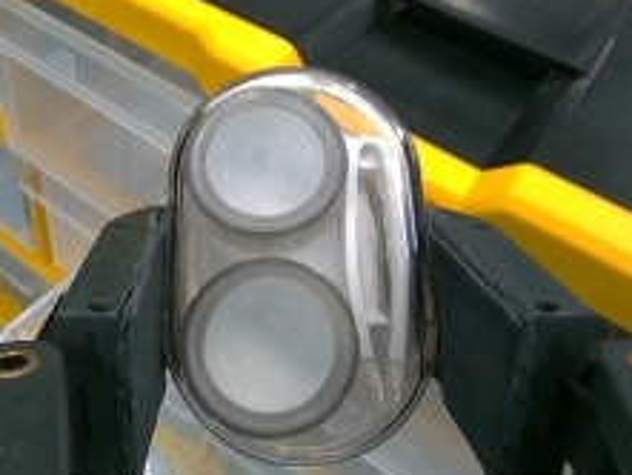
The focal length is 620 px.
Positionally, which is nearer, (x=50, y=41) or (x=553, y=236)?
(x=553, y=236)

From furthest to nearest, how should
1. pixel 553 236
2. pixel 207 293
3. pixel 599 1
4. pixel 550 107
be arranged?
pixel 599 1 > pixel 550 107 > pixel 553 236 > pixel 207 293

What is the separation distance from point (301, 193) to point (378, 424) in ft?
0.12

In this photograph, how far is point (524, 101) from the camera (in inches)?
7.10

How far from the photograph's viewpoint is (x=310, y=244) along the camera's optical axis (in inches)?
3.66

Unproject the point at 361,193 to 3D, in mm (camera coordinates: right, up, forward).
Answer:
(7, 7, 95)

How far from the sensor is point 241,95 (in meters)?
0.10

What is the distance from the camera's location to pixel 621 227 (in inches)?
5.57

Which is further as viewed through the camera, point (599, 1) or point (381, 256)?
point (599, 1)

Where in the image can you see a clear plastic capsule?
[295, 264]

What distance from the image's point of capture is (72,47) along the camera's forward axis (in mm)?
177

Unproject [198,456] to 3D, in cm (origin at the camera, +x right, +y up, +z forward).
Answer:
(-7.2, -13.3, 37.5)

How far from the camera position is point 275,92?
97 mm

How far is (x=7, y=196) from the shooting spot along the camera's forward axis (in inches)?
11.76

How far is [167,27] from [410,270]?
0.366ft

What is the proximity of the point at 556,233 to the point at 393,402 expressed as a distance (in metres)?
0.07

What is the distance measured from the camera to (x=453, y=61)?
0.19 meters

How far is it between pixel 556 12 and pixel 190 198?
167mm
